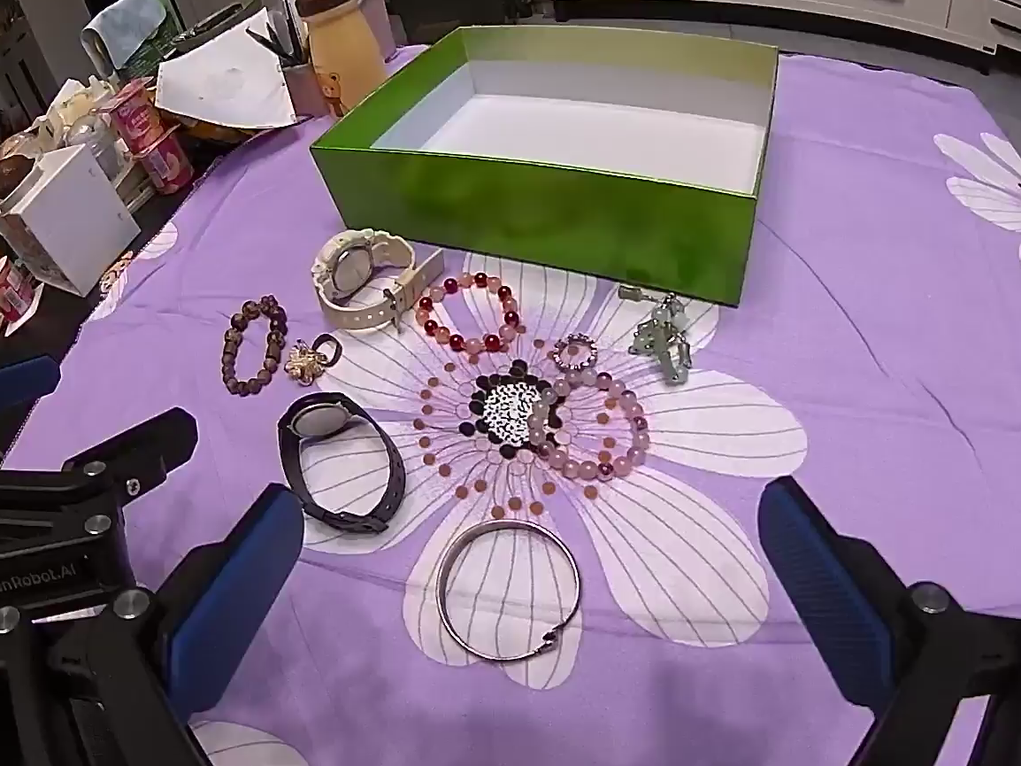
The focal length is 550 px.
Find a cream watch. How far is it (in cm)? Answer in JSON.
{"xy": [352, 255], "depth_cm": 31.5}
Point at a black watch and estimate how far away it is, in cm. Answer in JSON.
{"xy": [322, 415], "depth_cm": 25.2}
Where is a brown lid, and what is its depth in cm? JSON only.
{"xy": [312, 3], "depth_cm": 40.6}
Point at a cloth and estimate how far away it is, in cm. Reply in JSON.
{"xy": [917, 351], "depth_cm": 24.5}
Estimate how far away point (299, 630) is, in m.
0.201
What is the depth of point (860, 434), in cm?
22.3
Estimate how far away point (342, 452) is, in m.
0.258
